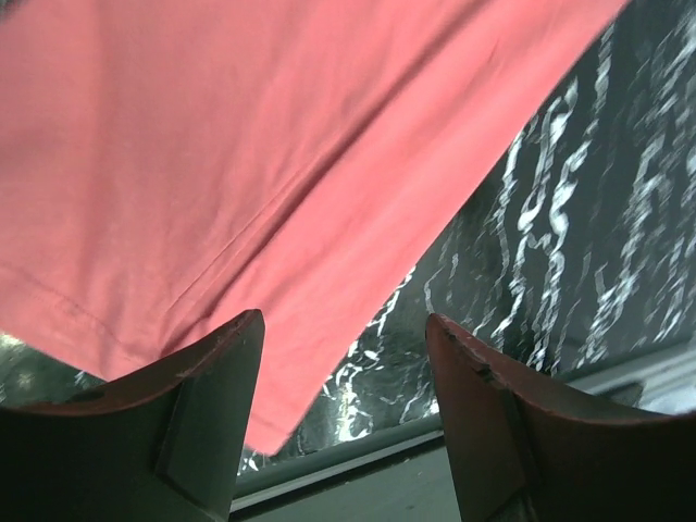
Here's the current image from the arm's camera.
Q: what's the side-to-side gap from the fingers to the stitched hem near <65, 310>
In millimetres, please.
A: left by 144 millimeters
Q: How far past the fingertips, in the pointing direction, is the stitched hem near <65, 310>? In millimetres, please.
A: 39 millimeters
